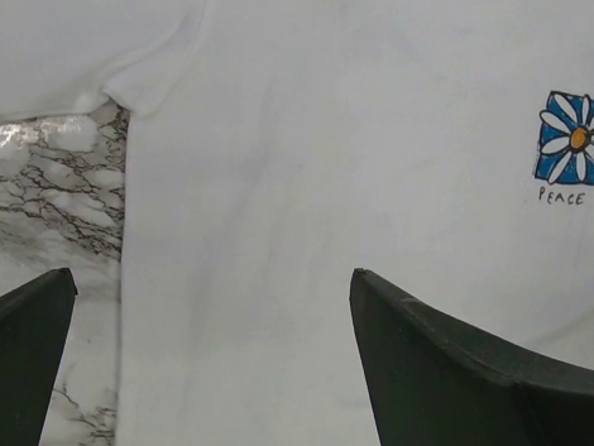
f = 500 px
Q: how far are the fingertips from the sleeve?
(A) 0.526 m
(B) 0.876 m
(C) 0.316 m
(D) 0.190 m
(D)

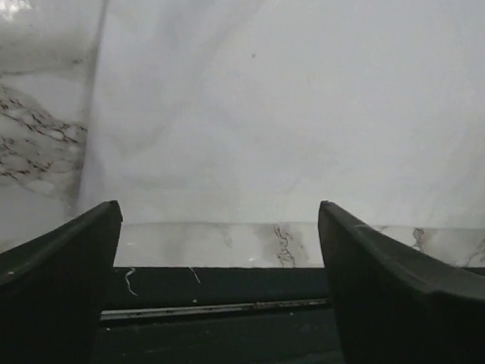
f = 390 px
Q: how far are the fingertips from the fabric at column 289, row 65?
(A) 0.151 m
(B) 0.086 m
(A)

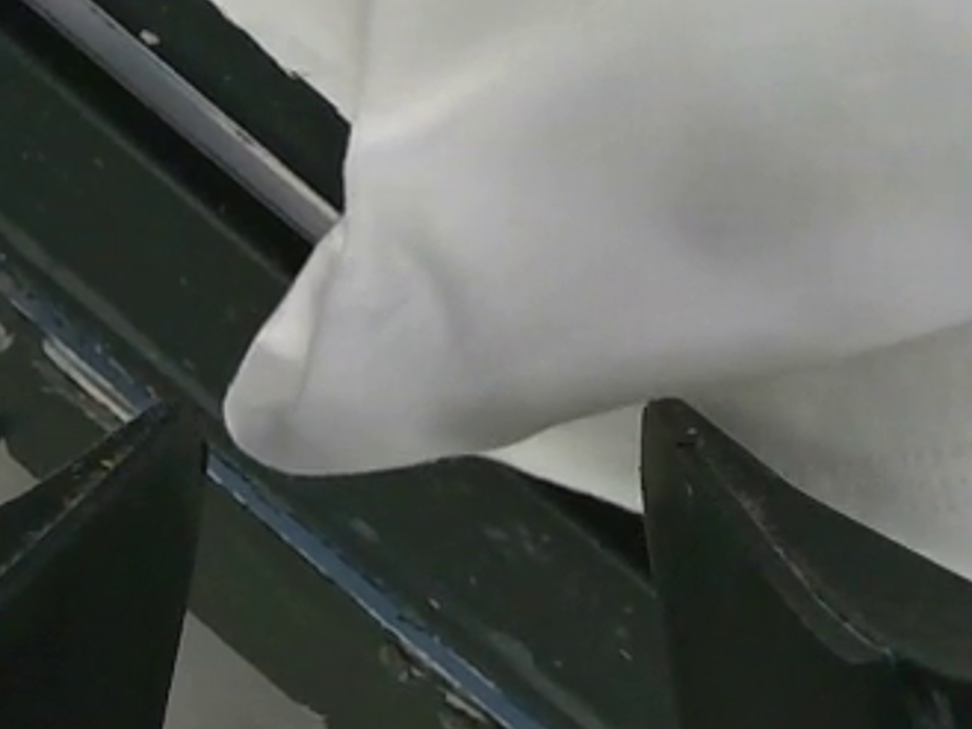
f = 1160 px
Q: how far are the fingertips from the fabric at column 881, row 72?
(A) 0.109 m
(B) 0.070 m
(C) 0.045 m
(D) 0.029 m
(B)

